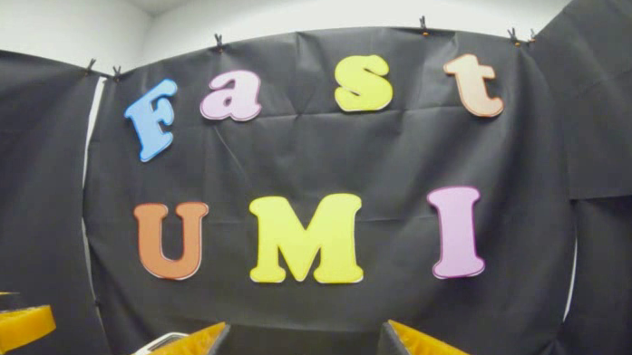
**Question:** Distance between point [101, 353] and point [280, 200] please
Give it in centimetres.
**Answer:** approx 107.4 centimetres

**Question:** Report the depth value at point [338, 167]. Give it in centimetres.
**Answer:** Point [338, 167] sits about 90.1 centimetres away.

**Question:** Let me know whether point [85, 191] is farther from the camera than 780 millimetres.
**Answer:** Yes.

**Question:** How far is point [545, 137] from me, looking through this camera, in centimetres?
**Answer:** Roughly 77.8 centimetres.

